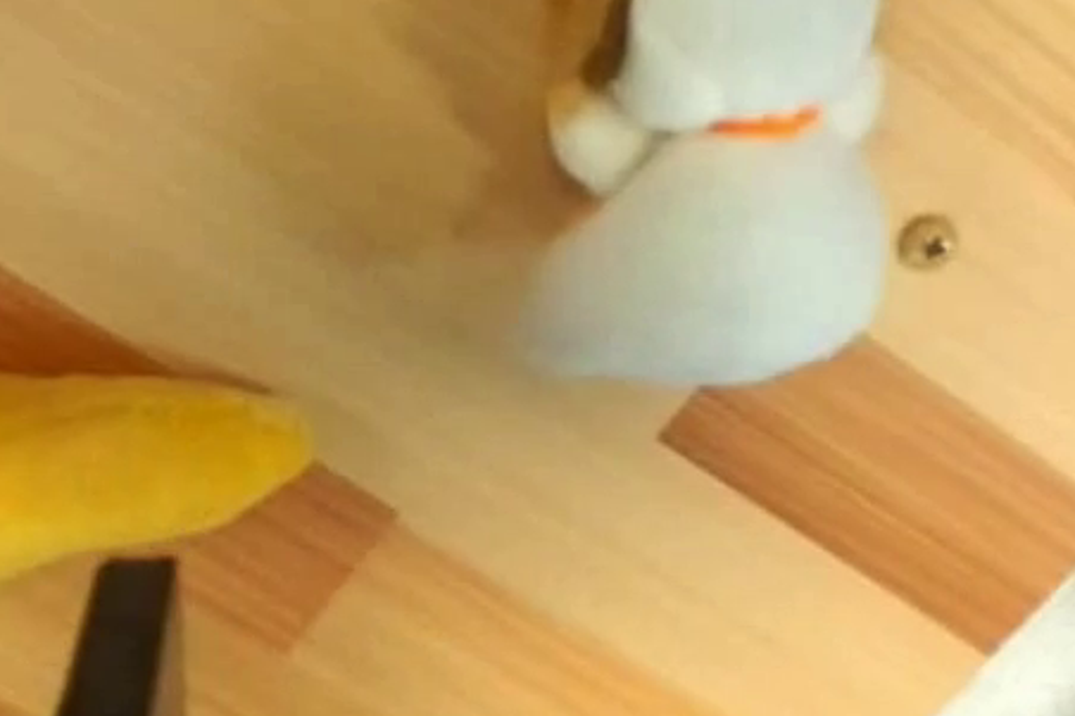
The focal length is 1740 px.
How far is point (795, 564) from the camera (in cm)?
25.4
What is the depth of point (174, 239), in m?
0.234
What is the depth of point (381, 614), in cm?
25.7
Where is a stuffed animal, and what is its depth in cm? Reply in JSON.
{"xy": [709, 284], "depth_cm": 20.8}
